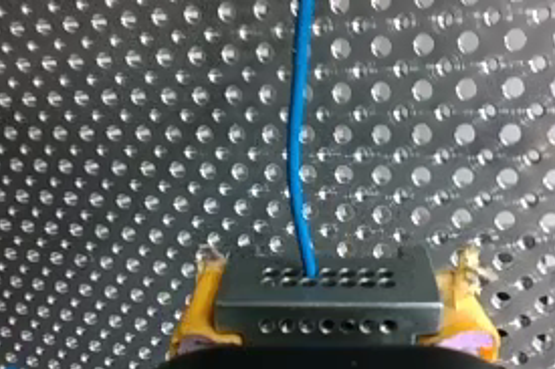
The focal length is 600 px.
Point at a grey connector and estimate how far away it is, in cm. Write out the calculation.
Pixel: (303, 313)
Edge pixels: (216, 295), (438, 295)
Apparent span = 438 - 216 = 222 px
Actual span: about 4.2 cm
Distance = focal length * actual span / apparent span = 600 * 4.2 / 222 = 11.4 cm
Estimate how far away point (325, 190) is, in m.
0.316
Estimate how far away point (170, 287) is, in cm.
37.1
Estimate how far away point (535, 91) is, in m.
0.265
